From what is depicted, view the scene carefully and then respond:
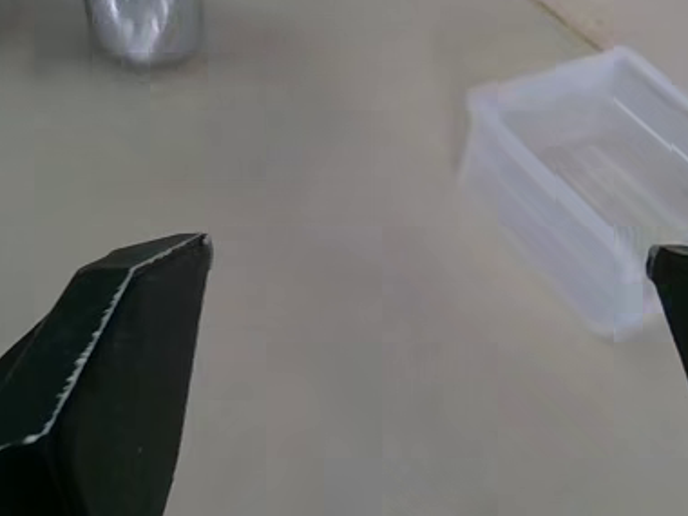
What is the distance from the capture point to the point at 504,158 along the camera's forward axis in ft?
0.869

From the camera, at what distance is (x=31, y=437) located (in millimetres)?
60

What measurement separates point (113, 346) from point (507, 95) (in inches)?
9.66

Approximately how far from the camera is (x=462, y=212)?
296 mm

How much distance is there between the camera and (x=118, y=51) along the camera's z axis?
1.068 feet

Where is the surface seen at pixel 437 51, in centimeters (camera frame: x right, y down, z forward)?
(4.9, -10.9, 36.8)

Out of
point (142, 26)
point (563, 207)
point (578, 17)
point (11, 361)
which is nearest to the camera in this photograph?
point (11, 361)

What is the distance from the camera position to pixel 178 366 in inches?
3.56

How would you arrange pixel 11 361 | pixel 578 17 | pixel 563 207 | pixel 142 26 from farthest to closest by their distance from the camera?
pixel 578 17, pixel 142 26, pixel 563 207, pixel 11 361

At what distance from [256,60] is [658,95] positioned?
0.613 ft

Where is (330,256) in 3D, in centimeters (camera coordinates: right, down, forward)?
(-0.5, -0.1, 27.3)

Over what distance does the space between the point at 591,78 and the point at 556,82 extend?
0.022 m

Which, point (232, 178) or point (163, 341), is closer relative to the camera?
point (163, 341)

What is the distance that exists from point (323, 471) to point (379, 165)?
0.451ft

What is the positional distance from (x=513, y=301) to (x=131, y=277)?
212 millimetres

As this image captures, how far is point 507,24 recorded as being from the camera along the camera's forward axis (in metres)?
0.393

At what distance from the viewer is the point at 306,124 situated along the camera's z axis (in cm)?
31.9

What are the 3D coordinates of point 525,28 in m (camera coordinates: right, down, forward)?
(0.104, -0.131, 0.393)

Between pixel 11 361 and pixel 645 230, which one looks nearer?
pixel 11 361

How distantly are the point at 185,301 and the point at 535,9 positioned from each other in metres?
0.373

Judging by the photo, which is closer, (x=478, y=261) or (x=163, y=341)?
(x=163, y=341)

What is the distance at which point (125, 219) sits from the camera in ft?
0.890

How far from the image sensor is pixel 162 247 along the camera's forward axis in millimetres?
92
